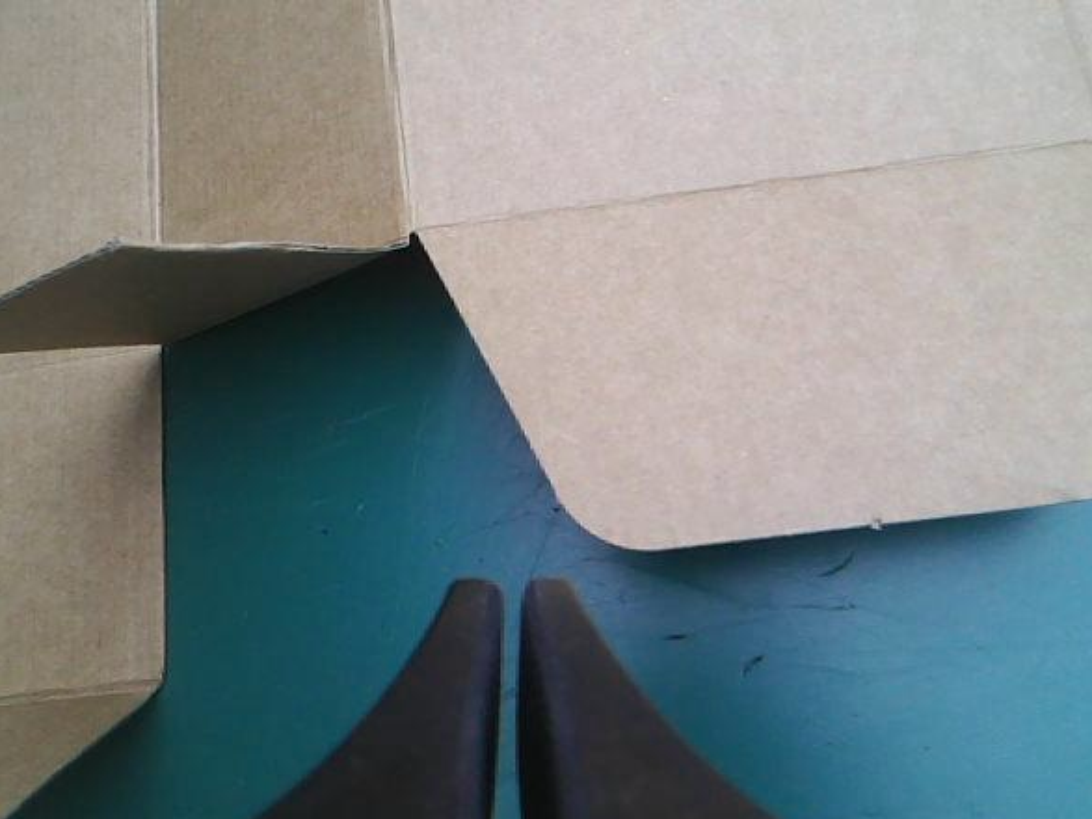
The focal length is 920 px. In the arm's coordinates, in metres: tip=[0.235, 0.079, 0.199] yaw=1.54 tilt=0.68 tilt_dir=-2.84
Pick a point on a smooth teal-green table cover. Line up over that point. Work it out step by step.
Smooth teal-green table cover: at (892, 680)
Spot straight below the gripper: (619, 654)
Offset right in the picture ≈ 0.064 m
Offset up in the picture ≈ -0.005 m
Picture right, in the arm's axes = (cos(yaw), sin(yaw)) = (cos(1.54), sin(1.54)) = (0.031, 1.000)
Picture up, in the arm's axes = (-sin(yaw), cos(yaw)) = (-1.000, 0.031)
Move = offset right × picture right + offset up × picture up = 0.064 × (0.031, 1.000) + (-0.005) × (-1.000, 0.031) = (0.007, 0.064) m
Target = tip + move = (0.235, 0.079) + (0.007, 0.064) = (0.242, 0.143) m
Distance to move = √(0.007² + 0.064²) = 0.064 m
Already lined up (within 0.02 m)? 0.064 ≥ 0.02, so no
